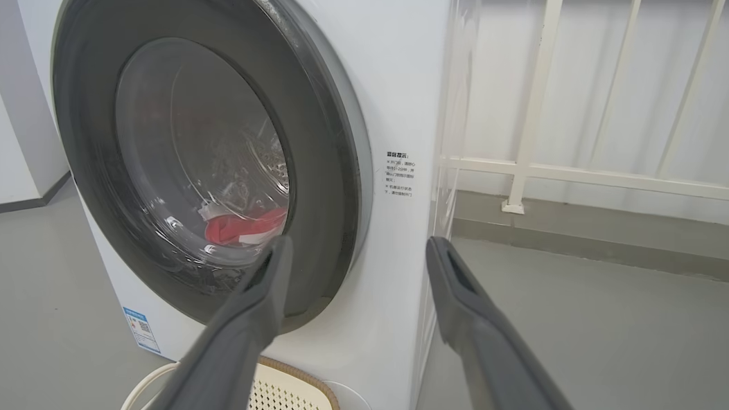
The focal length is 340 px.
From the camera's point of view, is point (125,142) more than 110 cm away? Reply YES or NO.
NO
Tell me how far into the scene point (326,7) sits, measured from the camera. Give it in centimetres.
30.5
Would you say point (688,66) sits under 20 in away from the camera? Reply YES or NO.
NO
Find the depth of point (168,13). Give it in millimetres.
335
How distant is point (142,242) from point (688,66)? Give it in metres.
1.447
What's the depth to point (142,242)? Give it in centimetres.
50.6
